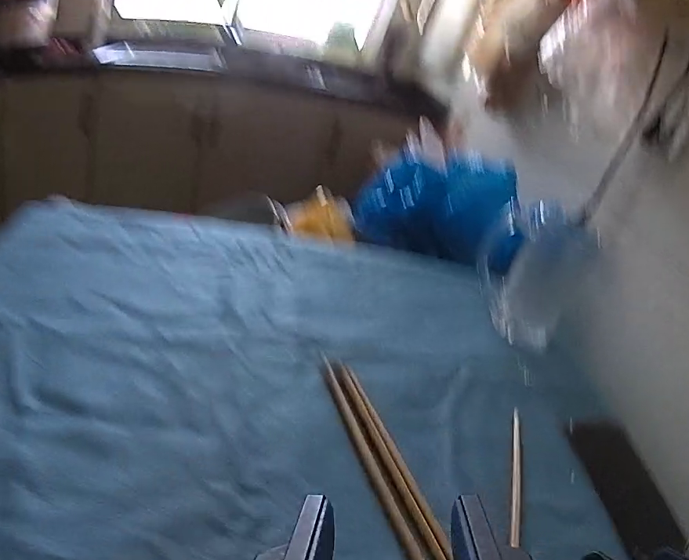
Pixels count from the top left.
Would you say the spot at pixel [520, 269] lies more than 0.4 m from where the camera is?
yes
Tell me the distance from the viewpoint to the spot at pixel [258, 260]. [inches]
It's 20.9 in away.
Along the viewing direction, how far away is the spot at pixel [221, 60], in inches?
The camera is 57.8 in from the spot at pixel [221, 60].
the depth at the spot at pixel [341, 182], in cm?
I'd say 153.1 cm.
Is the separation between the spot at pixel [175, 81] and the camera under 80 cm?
no
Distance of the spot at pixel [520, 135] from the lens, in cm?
The camera is 100.1 cm from the spot at pixel [520, 135].
